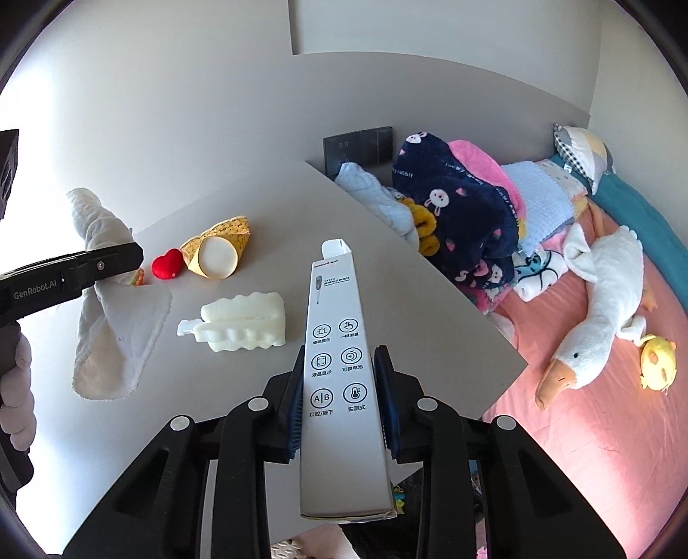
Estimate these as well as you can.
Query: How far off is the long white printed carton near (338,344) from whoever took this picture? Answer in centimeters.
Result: 10.4 cm.
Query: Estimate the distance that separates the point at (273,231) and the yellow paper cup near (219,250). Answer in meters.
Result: 0.085 m.
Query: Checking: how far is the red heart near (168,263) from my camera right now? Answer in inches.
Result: 11.1 in.
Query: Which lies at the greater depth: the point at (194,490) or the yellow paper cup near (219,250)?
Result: The yellow paper cup near (219,250).
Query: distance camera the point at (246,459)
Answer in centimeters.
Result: 5.4 cm.
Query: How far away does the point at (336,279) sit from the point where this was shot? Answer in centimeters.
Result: 14.3 cm.
